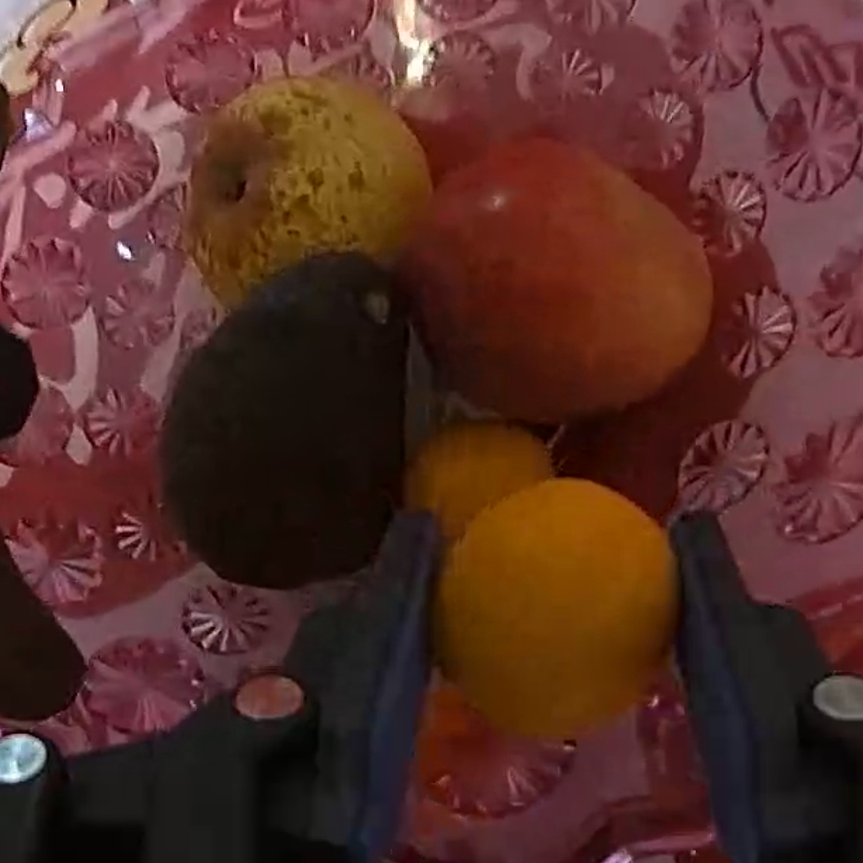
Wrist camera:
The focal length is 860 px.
Query: Based on this photo, what's the distance between the large red fruit located at column 561, row 291 and the small yellow citrus located at column 475, row 463 (inches)?
Result: 1.8 inches
Query: Would the orange located at column 553, row 609 make it through a 2 inches-wide passage? Write 1 for yes and 0 for no.
Result: 1
Query: Is the large red fruit small enough across to fit a 1 inch opening? Write 1 for yes and 0 for no.
Result: 0
Query: Quick one: depth of the large red fruit (inches)?
Result: 6.9 inches
Query: Compute the depth of the orange located at column 553, row 609 in camera coordinates. Measure in inches.
Result: 3.9 inches
